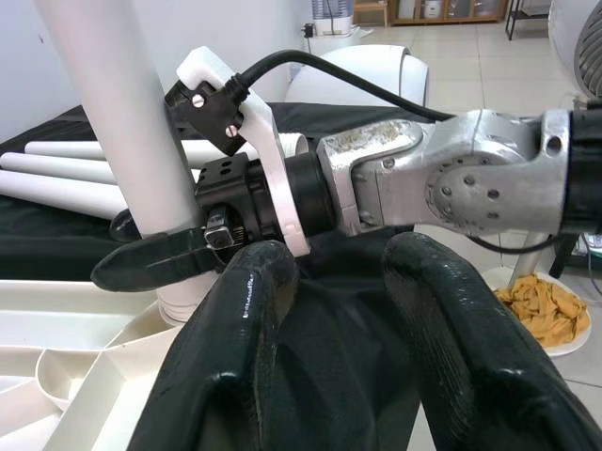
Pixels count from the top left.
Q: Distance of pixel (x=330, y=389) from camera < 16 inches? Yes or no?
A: yes
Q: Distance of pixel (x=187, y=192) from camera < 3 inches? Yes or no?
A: no
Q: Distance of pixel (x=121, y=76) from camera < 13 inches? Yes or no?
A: yes
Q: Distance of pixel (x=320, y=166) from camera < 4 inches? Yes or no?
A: no
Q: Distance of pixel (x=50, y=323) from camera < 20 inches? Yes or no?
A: yes
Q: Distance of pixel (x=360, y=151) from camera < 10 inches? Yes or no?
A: yes
